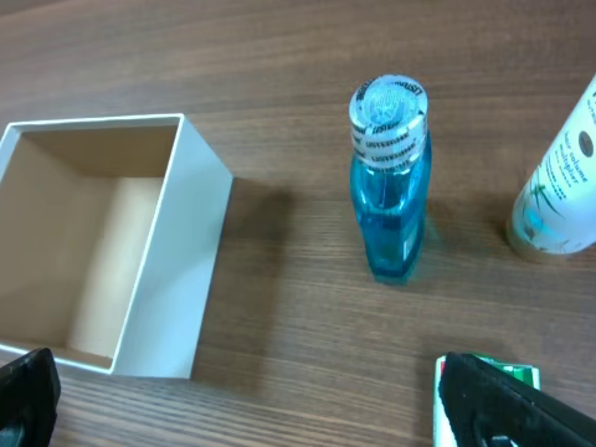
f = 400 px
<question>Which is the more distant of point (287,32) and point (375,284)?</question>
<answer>point (287,32)</answer>
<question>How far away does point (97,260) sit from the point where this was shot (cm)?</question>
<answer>Depth: 38.1 cm.</answer>
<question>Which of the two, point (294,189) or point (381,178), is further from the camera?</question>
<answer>Point (294,189) lies farther out.</answer>
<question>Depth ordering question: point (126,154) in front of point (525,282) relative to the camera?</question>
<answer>No</answer>
